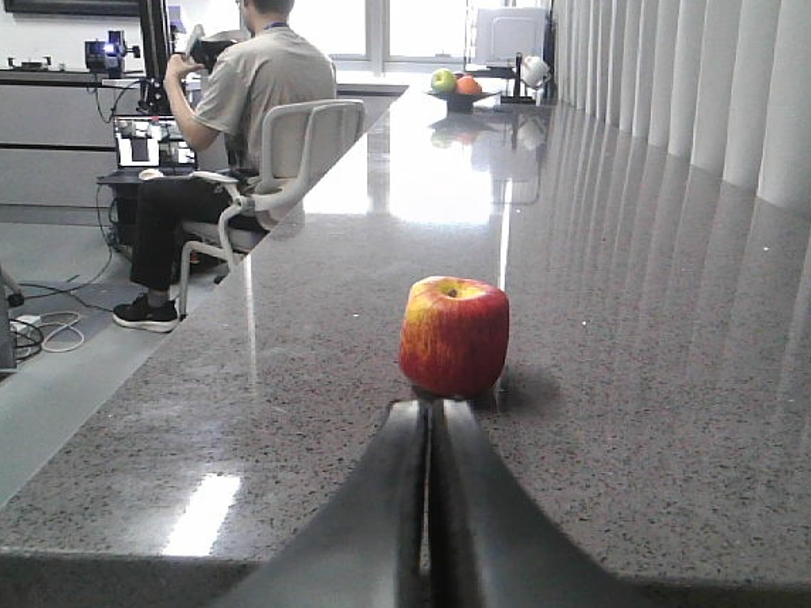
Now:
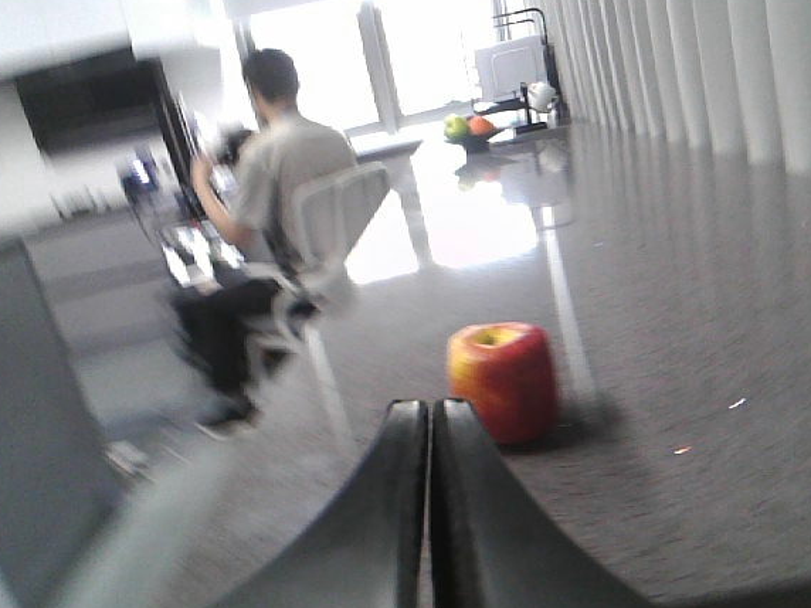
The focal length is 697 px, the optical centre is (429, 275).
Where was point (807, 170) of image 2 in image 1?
[777, 200]
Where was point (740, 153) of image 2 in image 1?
[716, 171]
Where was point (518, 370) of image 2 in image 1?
[469, 328]
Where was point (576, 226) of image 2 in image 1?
[539, 206]
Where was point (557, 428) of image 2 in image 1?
[492, 393]
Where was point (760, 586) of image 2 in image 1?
[660, 578]
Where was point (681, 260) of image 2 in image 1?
[639, 260]
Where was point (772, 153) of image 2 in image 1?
[747, 177]
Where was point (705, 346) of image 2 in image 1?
[647, 345]
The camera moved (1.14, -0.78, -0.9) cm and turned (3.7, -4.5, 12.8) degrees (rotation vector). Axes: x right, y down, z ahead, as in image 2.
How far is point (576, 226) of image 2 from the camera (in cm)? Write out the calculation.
In image 1: (539, 206)
Lens distortion: small
Corrected for the turn = (539, 206) rotated by (-3.7, 4.5, -12.8) degrees = (581, 221)
Parallax in x = 581 - 576 = 5 px, too small to triangulate
Depth by eye ~ 95.5 cm
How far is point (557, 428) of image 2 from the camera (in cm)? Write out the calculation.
In image 1: (492, 393)
Lens distortion: small
Corrected for the turn = (492, 393) rotated by (-3.7, 4.5, -12.8) degrees = (579, 418)
Parallax in x = 579 - 557 = 22 px
Pixels from centre = 579 - 429 = 150 px
Depth = (focal length * move right - pixels from centre * move ahead) / parallax = (697 * 1.14 - 150 * (-0.9)) / 22 = (794.58 - (-135)) / 22 = 929.58 / 22 = 42.3 cm
